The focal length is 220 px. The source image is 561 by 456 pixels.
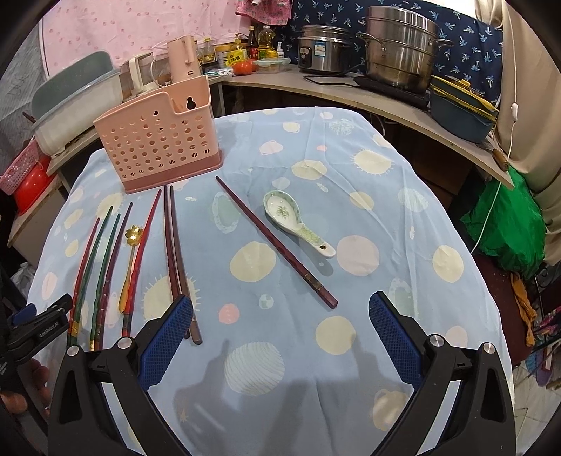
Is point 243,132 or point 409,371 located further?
point 243,132

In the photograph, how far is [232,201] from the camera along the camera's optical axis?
0.896 feet

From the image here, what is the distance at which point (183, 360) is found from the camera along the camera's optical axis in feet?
0.496

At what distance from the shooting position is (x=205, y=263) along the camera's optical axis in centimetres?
21.5

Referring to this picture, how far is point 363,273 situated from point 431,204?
0.162 metres

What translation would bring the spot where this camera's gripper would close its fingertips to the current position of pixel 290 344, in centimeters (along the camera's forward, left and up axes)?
(3.3, -0.6, -5.3)

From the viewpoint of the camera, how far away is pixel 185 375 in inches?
5.61

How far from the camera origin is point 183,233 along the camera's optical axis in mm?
241

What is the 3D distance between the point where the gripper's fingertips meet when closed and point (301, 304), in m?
0.064

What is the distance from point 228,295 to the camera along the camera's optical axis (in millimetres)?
194

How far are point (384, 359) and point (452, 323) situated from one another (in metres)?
0.083

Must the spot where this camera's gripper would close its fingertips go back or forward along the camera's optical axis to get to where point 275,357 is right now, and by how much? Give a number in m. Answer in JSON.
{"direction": "forward", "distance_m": 0.027}

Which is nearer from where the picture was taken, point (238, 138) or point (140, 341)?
point (140, 341)

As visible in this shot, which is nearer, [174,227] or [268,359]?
[268,359]

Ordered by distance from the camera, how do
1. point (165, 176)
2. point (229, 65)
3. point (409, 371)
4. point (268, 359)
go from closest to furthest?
1. point (409, 371)
2. point (268, 359)
3. point (165, 176)
4. point (229, 65)

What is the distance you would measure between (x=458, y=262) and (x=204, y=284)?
0.927 ft

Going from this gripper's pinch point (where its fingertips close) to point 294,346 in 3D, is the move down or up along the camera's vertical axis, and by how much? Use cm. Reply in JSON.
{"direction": "down", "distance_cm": 5.3}

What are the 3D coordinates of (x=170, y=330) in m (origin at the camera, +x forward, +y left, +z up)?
(0.083, 0.050, -0.043)

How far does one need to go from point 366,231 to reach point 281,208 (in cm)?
10.3

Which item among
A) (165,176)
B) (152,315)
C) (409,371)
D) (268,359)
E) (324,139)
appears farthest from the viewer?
(324,139)

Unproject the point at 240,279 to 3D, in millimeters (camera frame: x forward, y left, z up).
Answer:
(204, 40, -41)

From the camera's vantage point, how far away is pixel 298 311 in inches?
7.16

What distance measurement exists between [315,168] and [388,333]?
0.860 ft

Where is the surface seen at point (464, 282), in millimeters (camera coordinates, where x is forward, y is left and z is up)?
(176, -204, -52)

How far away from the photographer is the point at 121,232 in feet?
0.808

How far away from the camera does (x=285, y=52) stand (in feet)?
3.461

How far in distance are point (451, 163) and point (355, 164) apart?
18.09 inches
